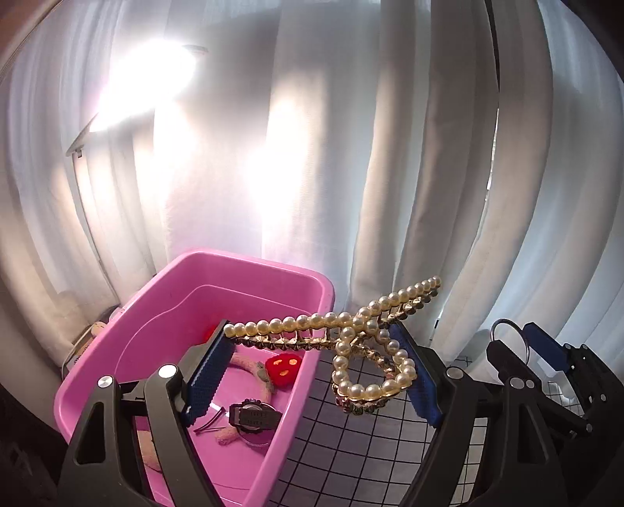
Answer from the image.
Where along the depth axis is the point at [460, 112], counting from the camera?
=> 0.186 metres
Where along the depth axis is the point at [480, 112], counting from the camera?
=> 0.185 metres
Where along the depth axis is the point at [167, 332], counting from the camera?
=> 0.316 metres
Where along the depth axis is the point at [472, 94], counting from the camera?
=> 0.173 metres
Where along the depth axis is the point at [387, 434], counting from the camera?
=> 0.298 metres
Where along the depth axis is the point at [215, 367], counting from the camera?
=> 0.082 metres
